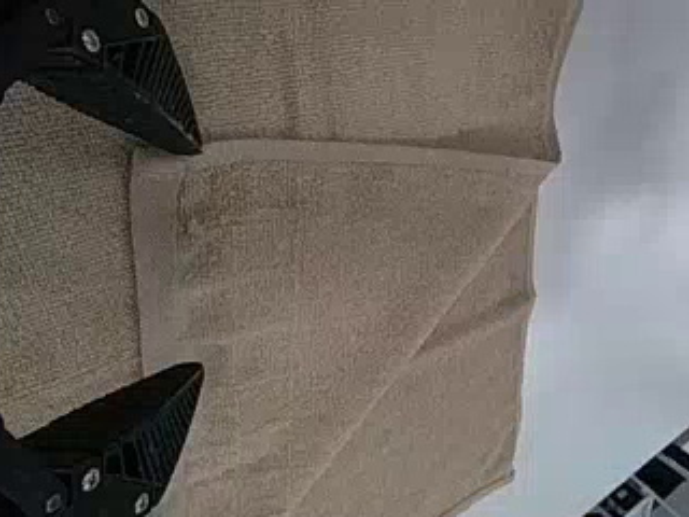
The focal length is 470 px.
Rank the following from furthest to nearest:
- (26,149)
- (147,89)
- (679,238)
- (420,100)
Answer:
(679,238) → (420,100) → (26,149) → (147,89)

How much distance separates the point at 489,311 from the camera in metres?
0.34

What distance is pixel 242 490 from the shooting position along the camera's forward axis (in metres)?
0.27

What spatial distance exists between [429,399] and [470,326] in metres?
0.06

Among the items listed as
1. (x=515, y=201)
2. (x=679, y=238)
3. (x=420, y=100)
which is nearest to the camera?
(x=420, y=100)

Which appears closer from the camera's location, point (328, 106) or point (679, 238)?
point (328, 106)

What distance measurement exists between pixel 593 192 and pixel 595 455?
33.7cm

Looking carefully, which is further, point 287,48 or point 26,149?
point 287,48

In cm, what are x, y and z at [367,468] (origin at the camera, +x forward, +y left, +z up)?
(33.6, -1.7, -15.1)

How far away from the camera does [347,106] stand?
0.24 meters

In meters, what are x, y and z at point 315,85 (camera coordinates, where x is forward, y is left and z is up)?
(0.227, 0.014, 0.084)

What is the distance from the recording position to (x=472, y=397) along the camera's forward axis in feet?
1.21

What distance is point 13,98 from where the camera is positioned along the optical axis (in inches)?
6.94

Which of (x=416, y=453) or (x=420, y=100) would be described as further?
(x=416, y=453)

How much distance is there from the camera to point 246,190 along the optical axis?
0.23 m

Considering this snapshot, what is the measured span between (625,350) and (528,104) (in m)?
0.33

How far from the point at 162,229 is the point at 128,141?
39 mm

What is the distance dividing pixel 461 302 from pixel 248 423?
163 mm

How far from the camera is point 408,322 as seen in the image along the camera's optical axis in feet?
0.98

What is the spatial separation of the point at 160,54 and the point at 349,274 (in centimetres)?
14.8

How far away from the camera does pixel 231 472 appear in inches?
10.53

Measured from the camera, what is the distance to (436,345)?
1.079 feet

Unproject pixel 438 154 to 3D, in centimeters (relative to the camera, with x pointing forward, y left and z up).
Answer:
(27.2, -5.6, 6.2)
